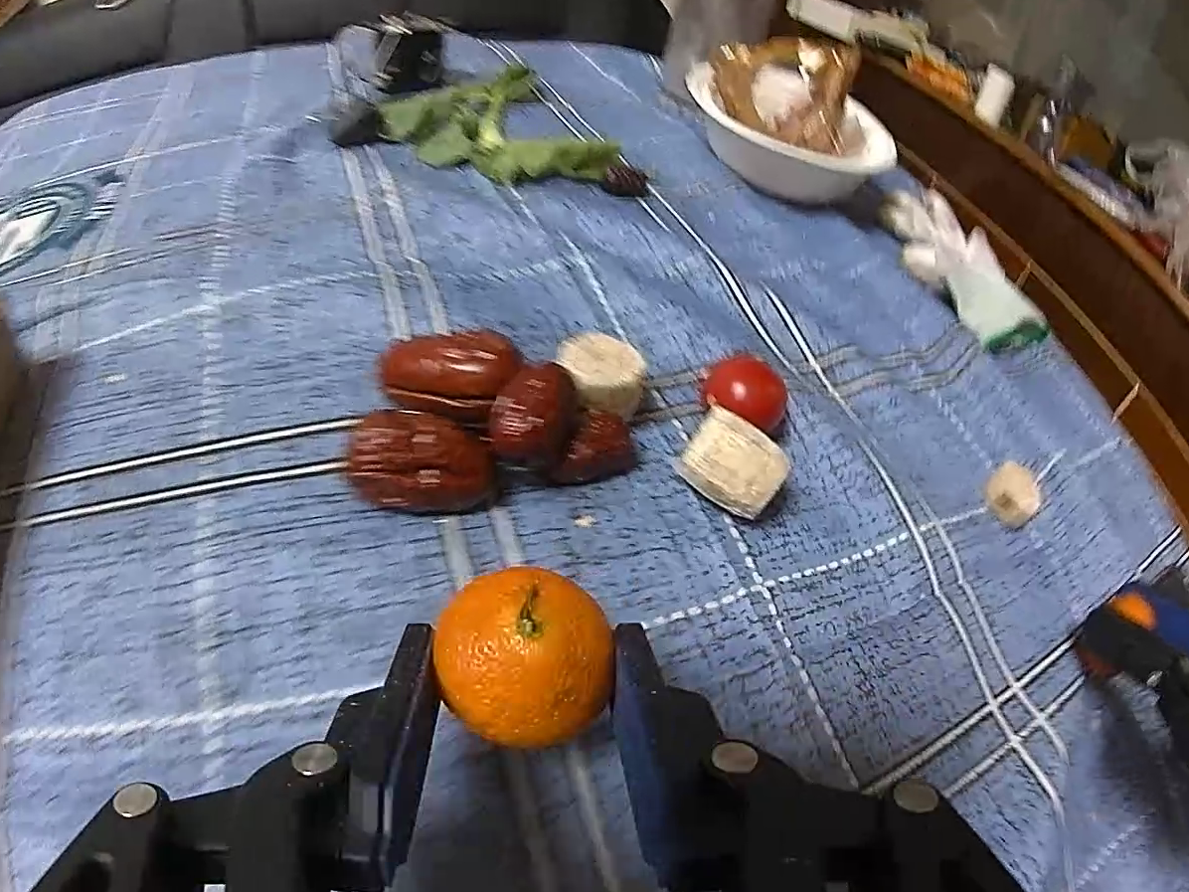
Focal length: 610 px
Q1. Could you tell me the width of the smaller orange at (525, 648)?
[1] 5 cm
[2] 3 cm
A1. [2]

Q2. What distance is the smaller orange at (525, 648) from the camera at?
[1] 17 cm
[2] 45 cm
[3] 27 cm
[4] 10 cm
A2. [4]

